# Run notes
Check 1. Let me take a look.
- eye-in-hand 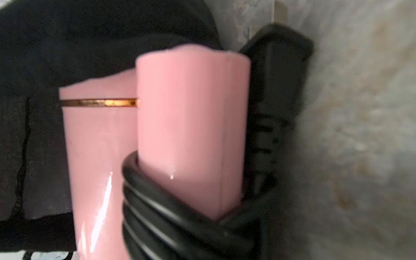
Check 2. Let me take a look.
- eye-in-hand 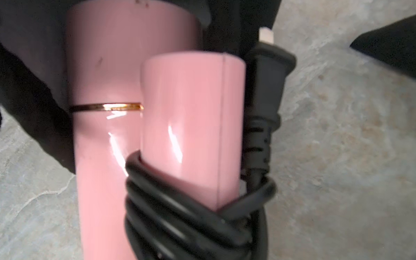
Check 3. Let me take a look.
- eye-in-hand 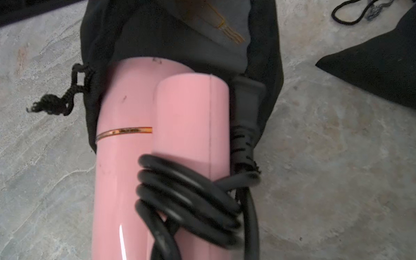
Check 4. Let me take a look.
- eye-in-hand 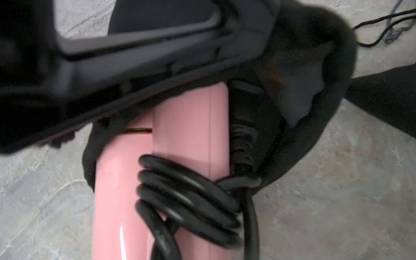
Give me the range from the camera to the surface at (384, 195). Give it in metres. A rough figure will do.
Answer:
0.23 m
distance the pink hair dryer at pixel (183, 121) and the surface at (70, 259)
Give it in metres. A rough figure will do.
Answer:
0.24 m
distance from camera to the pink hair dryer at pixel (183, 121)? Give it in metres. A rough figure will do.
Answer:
0.09 m
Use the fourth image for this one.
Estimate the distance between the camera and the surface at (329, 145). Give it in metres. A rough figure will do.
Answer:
0.26 m
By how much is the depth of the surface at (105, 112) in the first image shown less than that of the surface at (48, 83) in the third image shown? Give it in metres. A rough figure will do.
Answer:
0.26 m
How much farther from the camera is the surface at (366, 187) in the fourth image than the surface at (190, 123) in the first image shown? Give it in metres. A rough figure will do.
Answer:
0.17 m
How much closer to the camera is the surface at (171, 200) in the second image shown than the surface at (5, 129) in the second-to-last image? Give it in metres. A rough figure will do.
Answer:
0.26 m
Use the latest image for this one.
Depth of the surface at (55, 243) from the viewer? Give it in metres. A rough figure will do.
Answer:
0.24 m
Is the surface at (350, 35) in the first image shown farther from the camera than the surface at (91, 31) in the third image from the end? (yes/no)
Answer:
no
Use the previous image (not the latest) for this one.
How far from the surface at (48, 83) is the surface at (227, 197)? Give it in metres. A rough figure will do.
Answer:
0.37 m
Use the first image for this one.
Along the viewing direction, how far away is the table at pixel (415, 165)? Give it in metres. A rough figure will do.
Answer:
0.04 m
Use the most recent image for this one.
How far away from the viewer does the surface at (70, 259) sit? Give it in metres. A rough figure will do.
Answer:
0.23 m
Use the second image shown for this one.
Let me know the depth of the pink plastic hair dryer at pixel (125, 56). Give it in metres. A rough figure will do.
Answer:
0.09 m
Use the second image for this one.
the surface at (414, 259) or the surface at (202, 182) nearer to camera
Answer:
the surface at (202, 182)
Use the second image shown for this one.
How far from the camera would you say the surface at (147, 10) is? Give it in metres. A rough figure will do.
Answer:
0.09 m
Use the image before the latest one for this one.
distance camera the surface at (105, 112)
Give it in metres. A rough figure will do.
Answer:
0.11 m
